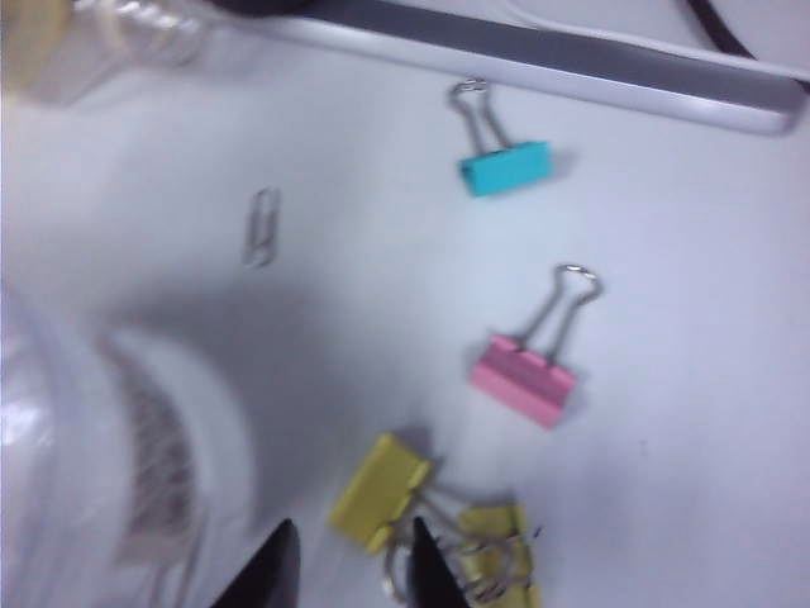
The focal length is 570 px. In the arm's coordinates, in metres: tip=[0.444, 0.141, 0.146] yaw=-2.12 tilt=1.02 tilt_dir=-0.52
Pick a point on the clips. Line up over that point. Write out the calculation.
Clips: at (381, 492)
Spot straight below the gripper: (387, 550)
Offset right in the picture ≈ -0.002 m
Offset up in the picture ≈ 0.013 m
Picture right, in the arm's axes = (cos(yaw), sin(yaw)) = (cos(-2.12), sin(-2.12)) = (-0.522, -0.853)
Picture up, in the arm's axes = (-sin(yaw), cos(yaw)) = (0.853, -0.522)
Move = offset right × picture right + offset up × picture up = -0.002 × (-0.522, -0.853) + 0.013 × (0.853, -0.522) = (0.012, -0.005) m
New position = tip + move = (0.444, 0.141) + (0.012, -0.005) = (0.456, 0.136) m
Length of the move = √(0.012² + (-0.005)²) = 0.013 m
Already lined up (within 0.02 m)? 0.013 < 0.02, so yes
